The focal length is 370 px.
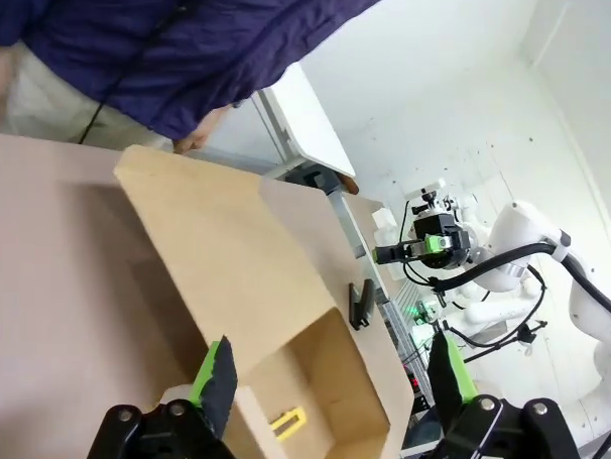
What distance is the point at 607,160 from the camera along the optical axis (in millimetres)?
2188

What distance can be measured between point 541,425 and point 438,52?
9.214 feet

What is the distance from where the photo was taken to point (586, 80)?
6.404 feet

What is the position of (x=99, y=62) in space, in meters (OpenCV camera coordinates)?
(-0.219, -0.178, 0.317)

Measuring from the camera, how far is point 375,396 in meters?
0.42

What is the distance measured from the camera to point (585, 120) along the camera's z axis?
227.5cm

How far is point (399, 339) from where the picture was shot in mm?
1638

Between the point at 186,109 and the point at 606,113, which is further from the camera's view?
the point at 606,113

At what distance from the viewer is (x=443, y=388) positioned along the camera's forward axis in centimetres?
11.4

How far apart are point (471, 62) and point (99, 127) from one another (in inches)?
122.00

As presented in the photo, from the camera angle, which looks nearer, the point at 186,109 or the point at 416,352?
the point at 186,109

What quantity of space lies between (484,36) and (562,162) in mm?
1342

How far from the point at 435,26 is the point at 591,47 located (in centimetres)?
112.2

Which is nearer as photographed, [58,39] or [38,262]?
[38,262]

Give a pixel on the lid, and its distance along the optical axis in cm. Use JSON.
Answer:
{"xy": [230, 248], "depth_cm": 31.9}

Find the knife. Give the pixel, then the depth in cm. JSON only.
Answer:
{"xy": [288, 422], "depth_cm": 39.0}

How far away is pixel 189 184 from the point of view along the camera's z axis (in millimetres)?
321

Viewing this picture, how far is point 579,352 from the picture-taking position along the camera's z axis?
104.68 inches

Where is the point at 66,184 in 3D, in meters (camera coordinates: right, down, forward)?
(-0.211, -0.040, 0.273)
